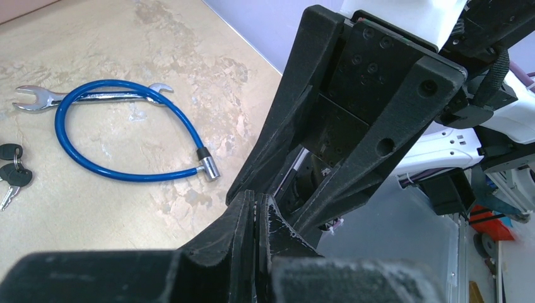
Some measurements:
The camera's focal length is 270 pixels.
> Judging by the camera view, is the wrench at (49,99) within 20cm of the gripper's fingertips, straight-line?
no
> Relative to the photo, should the key at (8,148) be pushed down or up so it arrives at the wrench at (49,99)?
up
> Toward which side edge of the image should the key at (8,148) be moved to line up with the gripper?
right
> do the fingertips overshoot the key at (8,148) when the gripper goes 20cm forward?
yes
